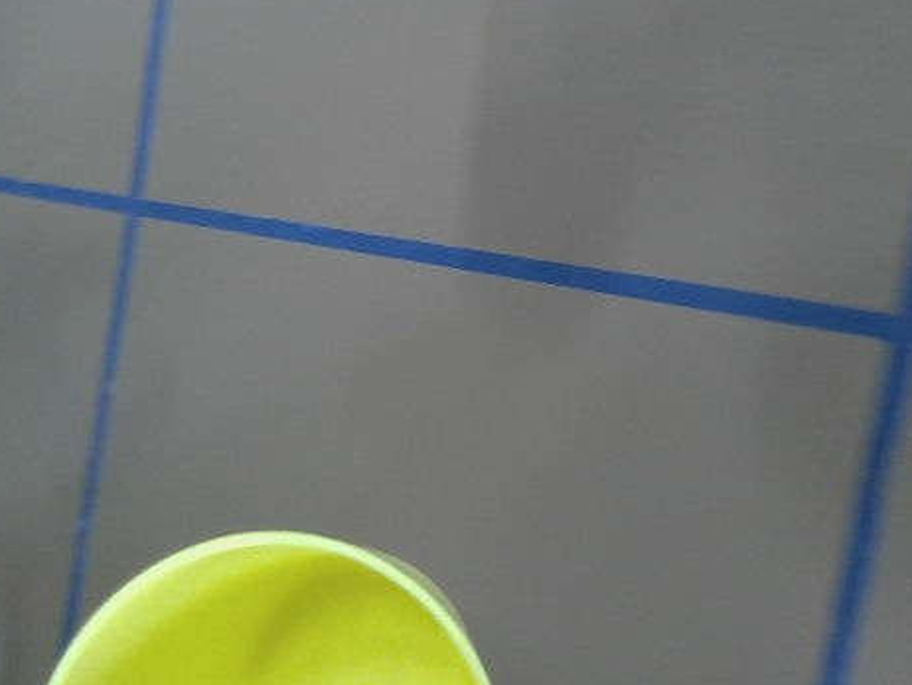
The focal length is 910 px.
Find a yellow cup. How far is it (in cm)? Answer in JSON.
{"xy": [279, 630], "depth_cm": 21.1}
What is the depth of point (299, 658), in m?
0.213
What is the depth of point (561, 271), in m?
0.388
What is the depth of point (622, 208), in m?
0.377
